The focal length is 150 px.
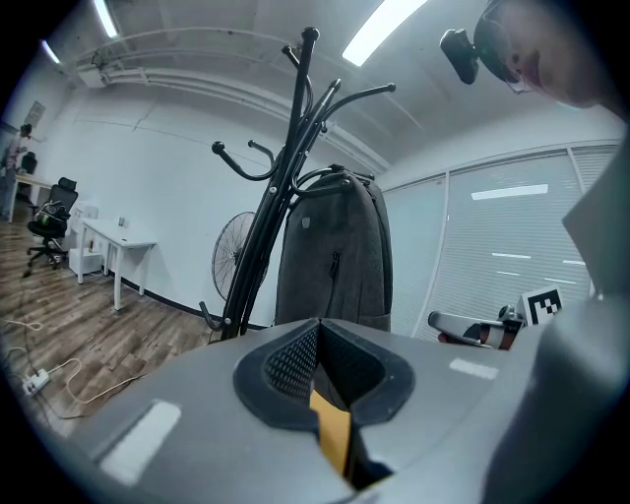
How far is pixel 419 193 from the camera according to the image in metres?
1.260

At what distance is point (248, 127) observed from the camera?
1.523 metres

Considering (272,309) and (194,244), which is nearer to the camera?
(194,244)

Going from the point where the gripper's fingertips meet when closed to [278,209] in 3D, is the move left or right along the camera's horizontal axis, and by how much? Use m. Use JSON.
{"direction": "left", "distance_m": 0.075}

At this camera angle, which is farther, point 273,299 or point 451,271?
point 273,299

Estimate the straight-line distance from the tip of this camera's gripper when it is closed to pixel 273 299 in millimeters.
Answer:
1866

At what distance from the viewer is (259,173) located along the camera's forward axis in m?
1.654

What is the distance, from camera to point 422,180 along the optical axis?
4.081 ft

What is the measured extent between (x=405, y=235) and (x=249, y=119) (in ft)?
7.829

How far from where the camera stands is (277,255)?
1.764 m

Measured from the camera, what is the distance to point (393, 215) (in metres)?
1.526

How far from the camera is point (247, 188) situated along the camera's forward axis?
161.6 centimetres

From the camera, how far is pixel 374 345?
72mm

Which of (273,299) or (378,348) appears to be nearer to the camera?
(378,348)

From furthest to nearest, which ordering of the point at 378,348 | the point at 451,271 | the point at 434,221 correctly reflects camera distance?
the point at 434,221 → the point at 451,271 → the point at 378,348

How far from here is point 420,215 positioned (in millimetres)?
1205

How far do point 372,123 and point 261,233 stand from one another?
2.363 meters

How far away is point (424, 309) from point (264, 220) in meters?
1.247

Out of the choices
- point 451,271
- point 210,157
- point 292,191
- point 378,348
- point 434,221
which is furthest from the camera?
point 210,157

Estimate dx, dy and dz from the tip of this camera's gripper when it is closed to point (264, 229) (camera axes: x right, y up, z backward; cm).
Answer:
(-9.7, 8.7, -13.4)

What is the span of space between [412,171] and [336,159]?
1.094 m

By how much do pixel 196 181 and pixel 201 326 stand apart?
5.581ft

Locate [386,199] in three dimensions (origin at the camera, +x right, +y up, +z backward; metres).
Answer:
(0.866, 0.620, -1.690)

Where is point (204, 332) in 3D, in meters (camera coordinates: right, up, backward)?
(-1.245, -0.924, -1.287)

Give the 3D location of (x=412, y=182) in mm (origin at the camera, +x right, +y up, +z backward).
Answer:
(1031, 714, -1345)

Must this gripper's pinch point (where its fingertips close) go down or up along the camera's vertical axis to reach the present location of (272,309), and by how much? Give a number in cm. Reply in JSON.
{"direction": "down", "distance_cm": 73.0}

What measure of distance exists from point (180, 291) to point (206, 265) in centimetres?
51.1
